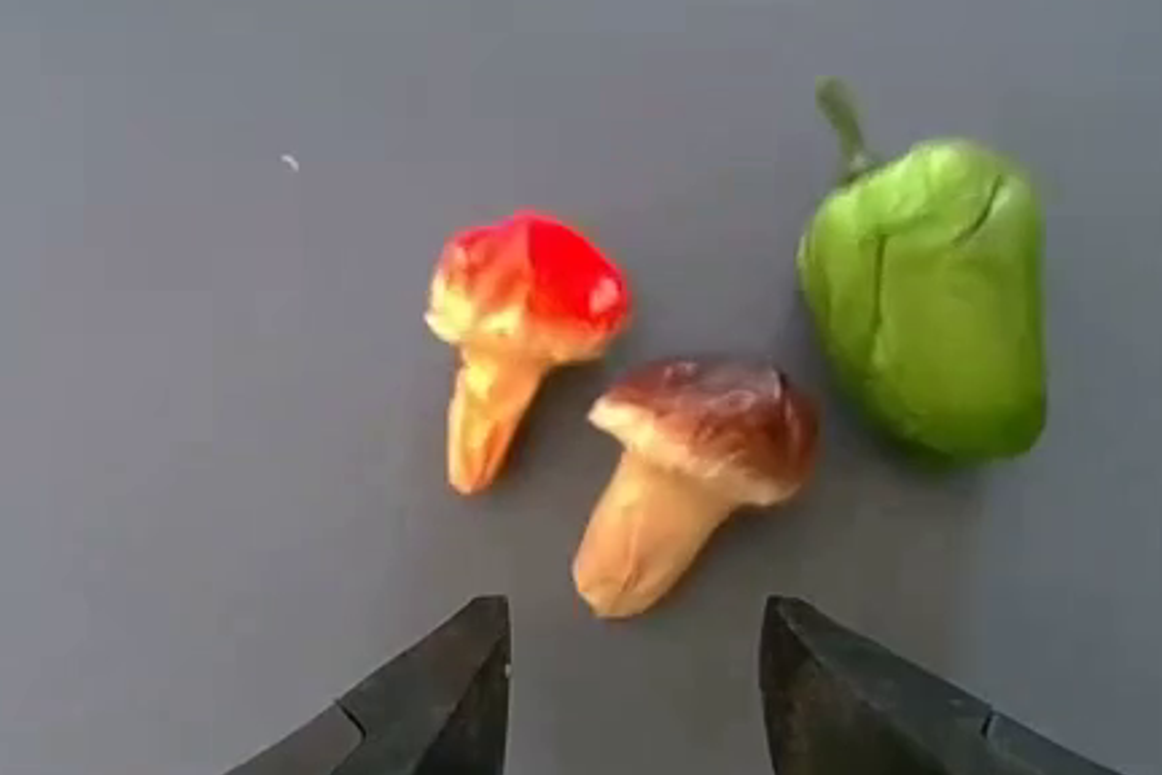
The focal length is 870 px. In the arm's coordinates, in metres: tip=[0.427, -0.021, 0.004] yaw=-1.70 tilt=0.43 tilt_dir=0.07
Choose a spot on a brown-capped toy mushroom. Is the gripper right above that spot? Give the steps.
Brown-capped toy mushroom: at (708, 418)
Spot straight below the gripper: (646, 626)
Offset right in the image ~ 0.008 m
Offset up in the image ~ 0.025 m
Image right, in the arm's axes = (cos(yaw), sin(yaw)) = (cos(-1.70), sin(-1.70)) = (-0.129, -0.992)
Image up, in the arm's axes = (-sin(yaw), cos(yaw)) = (0.992, -0.129)
Move = offset right * image right + offset up * image up = 0.008 * (-0.129, -0.992) + 0.025 * (0.992, -0.129) = (0.024, -0.011) m
Target = tip + move = (0.427, -0.021) + (0.024, -0.011) = (0.451, -0.032) m
Distance to move = sqrt(0.024**2 + (-0.011)**2) = 0.026 m
Lined up (within 0.02 m)? 0.026 >= 0.02, so no
